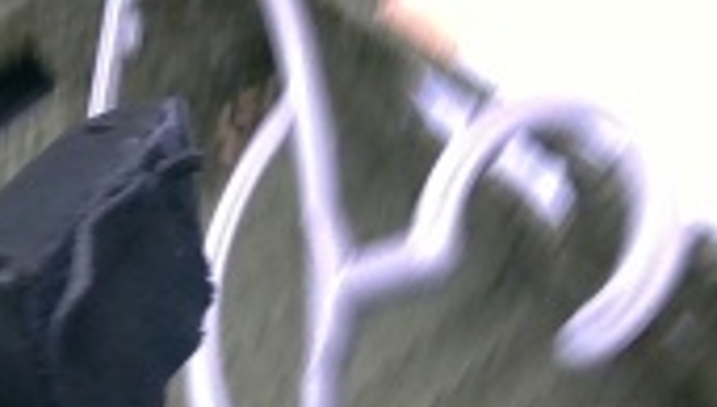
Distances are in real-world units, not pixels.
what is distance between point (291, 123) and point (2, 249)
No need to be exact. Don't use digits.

Thirteen inches.

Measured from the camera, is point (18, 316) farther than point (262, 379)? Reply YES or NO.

NO.

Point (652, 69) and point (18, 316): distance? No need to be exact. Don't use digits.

Thirteen inches.

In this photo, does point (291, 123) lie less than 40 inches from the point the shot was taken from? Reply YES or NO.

YES.

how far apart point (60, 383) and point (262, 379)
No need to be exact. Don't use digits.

Ten inches.

